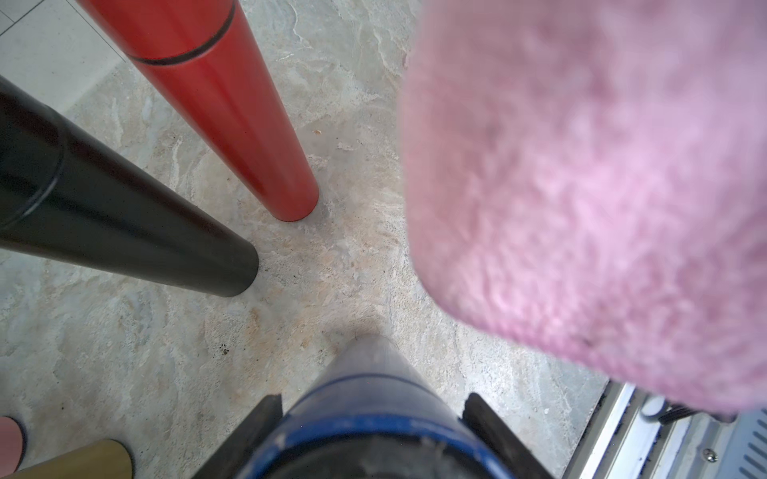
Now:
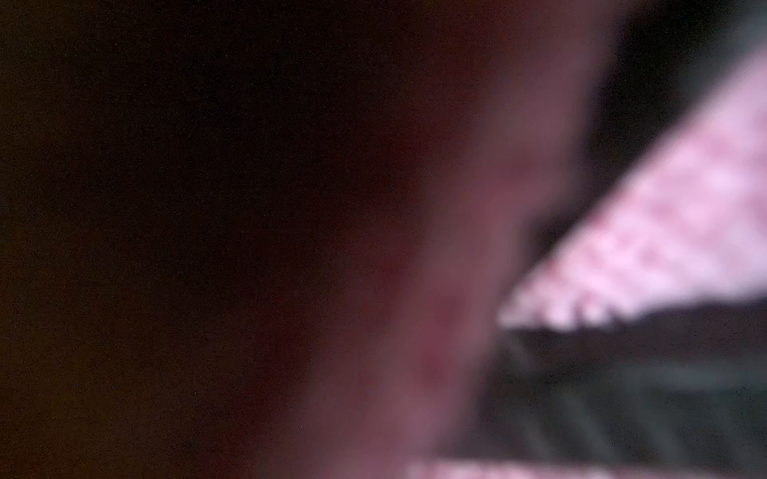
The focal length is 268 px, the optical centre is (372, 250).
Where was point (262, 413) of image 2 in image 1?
moved
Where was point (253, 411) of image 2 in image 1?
moved
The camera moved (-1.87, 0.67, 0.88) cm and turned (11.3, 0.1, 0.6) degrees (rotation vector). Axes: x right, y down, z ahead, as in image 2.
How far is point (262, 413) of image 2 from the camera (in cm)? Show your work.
Match in image 1: it moved, so can't triangulate
Depth by eye ~ 3.1 cm
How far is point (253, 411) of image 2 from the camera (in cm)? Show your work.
Match in image 1: it moved, so can't triangulate
Depth by eye ~ 3.1 cm
